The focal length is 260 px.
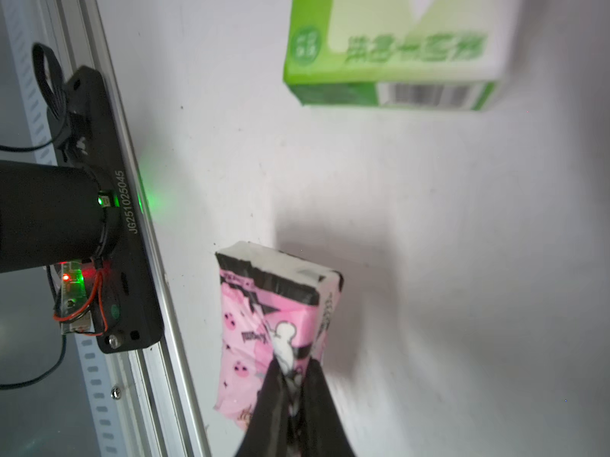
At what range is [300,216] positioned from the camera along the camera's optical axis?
127mm

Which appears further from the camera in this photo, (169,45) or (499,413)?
(169,45)

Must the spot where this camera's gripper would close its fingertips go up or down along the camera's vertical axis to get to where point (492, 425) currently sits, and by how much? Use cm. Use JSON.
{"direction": "down", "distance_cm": 2.2}

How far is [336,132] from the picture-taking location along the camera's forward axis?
0.386 feet

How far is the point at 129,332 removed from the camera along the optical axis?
6.75 inches

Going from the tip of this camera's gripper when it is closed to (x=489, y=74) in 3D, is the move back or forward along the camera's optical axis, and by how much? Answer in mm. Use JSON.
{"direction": "back", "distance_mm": 20}

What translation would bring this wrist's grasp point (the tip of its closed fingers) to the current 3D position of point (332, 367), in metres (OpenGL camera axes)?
(0.020, -0.014, -0.033)

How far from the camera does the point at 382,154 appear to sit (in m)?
0.111

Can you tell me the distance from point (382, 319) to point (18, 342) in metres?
0.400

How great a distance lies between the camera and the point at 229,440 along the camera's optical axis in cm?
15.8

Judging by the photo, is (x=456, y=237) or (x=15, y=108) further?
(x=15, y=108)

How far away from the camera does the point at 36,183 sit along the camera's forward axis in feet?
0.454

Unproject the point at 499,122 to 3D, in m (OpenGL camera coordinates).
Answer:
(0.069, 0.035, -0.097)

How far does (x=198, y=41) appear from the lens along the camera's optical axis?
143mm

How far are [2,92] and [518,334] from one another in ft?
1.448

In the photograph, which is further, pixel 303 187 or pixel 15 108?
pixel 15 108

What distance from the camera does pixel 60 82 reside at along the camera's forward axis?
17.0cm

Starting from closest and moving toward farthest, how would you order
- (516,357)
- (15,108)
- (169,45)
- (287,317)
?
(287,317)
(516,357)
(169,45)
(15,108)

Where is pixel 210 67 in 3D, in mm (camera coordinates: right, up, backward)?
(-54, 85, -141)

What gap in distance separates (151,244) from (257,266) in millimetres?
123

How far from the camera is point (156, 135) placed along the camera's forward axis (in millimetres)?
163

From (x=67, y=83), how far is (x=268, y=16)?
0.168m

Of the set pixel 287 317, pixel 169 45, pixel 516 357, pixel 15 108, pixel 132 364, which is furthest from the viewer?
pixel 15 108

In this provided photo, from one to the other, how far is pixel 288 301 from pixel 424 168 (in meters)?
0.073

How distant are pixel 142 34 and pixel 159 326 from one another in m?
0.183

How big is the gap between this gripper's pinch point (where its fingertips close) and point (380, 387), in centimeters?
5.1

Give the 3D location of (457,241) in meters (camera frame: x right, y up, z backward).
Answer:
(0.059, -0.005, -0.105)
